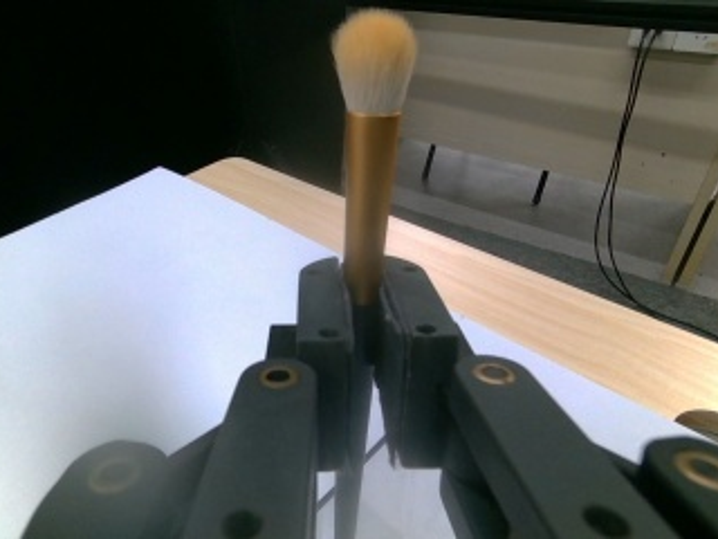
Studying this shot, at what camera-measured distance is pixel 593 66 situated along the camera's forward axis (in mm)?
1218

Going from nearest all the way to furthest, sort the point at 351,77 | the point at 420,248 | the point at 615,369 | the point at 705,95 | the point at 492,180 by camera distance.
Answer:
the point at 351,77, the point at 615,369, the point at 420,248, the point at 705,95, the point at 492,180

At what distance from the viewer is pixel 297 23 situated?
1.096 m

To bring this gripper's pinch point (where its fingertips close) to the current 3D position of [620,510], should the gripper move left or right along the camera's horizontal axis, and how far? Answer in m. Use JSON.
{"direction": "right", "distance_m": 0.026}

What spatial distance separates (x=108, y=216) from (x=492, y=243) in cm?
133.6

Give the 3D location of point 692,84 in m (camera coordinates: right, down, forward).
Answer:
(0.726, -0.406, 1.129)

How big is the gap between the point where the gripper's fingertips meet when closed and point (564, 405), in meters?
0.214

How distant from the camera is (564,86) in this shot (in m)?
1.280

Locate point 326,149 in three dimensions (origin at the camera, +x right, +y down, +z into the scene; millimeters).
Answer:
(-93, -337, 1367)

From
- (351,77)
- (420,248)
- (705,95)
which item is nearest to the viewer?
(351,77)

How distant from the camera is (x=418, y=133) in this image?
1605 millimetres

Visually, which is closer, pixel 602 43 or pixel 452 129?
pixel 602 43

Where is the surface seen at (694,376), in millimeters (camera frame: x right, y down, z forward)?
(208, 67, 322)

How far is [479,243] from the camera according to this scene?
5.284ft

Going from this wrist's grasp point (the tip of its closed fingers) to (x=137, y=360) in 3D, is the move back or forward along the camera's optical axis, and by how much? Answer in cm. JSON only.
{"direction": "forward", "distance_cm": 19.9}

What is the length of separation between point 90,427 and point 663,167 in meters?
1.376

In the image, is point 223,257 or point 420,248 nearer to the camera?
point 223,257

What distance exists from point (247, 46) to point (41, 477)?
37.96 inches

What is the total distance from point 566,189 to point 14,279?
5.963 ft

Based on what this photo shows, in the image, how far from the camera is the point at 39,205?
2.551ft

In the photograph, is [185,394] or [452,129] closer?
[185,394]

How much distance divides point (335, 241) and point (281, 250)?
0.203ft

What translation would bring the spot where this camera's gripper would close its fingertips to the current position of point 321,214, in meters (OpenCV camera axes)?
(-0.037, -0.062, 0.377)

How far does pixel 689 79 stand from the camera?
112.5cm

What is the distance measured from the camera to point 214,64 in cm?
95.8

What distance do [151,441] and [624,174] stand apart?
1362 mm

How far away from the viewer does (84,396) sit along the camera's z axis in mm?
287
